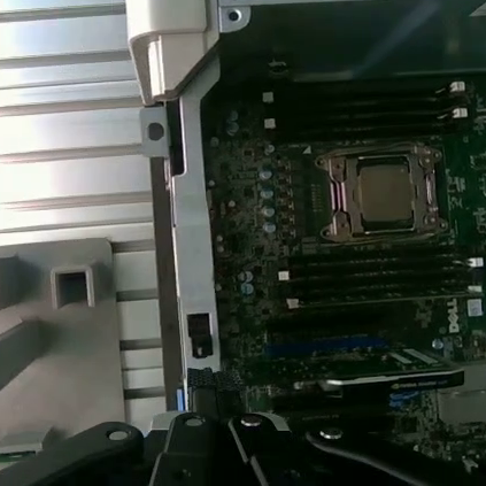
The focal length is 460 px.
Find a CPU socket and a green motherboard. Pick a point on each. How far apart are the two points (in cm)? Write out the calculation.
CPU socket: pixel (383, 184), depth ≈ 35.3 cm
Green motherboard: pixel (383, 210), depth ≈ 35.2 cm
Offset across the image ≈ 2.1 cm
Depth offset = 35.3 − 35.2 = 0.1 cm
Straight-line distance = √(offset across the image² + depth offset²) = √(2.1² + 0.1²) = 2.1 cm
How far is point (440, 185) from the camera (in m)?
0.36
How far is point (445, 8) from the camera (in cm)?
24.5
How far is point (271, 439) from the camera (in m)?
0.10
